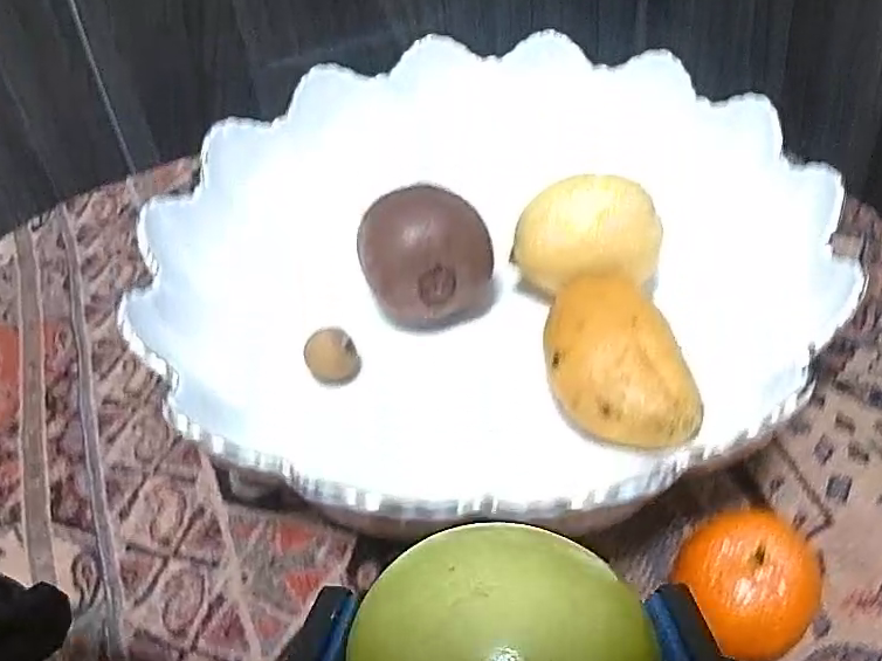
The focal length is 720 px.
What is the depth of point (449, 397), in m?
0.283
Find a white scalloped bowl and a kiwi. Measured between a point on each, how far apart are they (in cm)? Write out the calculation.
White scalloped bowl: at (448, 427), depth ≈ 27.3 cm
Kiwi: at (422, 242), depth ≈ 27.5 cm
Difference across the image ≈ 7.2 cm
Depth difference = 27.5 − 27.3 = 0.2 cm
Total distance = √(difference across the image² + depth difference²) = √(7.2² + 0.2²) = 7.2 cm
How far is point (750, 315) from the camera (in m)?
0.274
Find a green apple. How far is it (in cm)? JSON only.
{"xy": [501, 655], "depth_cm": 8.8}
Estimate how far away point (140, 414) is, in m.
0.292
